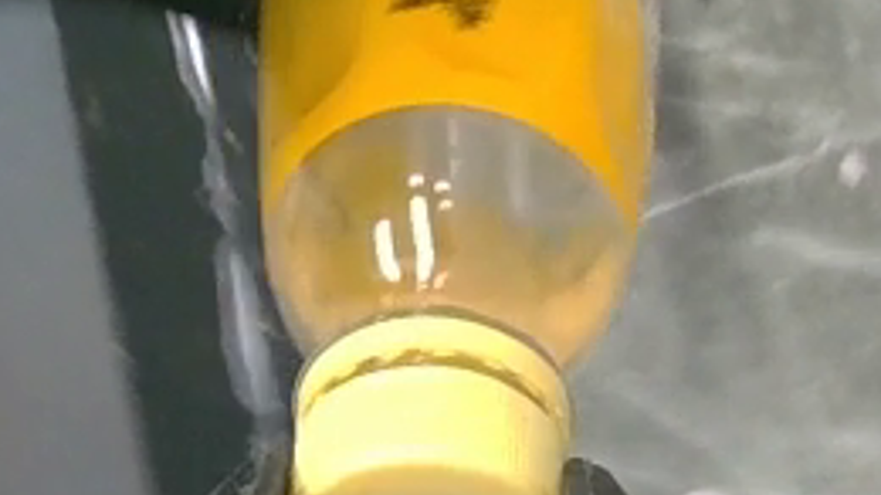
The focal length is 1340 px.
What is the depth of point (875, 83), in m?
0.377
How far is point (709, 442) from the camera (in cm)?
39.6
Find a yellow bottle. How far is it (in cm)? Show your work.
Position in the image: (459, 28)
Endpoints: (263, 140), (648, 160)
Span in the image = √((648 - 263)² + (160 - 140)²) = 386 px
True span ≈ 5.2 cm
Depth = focal length · true span / span in the image = 1340 · 5.2 / 386 = 18.1 cm
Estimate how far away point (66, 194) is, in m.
0.469
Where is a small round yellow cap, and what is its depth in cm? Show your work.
Position in the image: (428, 456)
Endpoints: (293, 472), (560, 472)
Span in the image = 560 - 293 = 267 px
True span ≈ 2.7 cm
Depth = focal length · true span / span in the image = 1340 · 2.7 / 267 = 13.6 cm
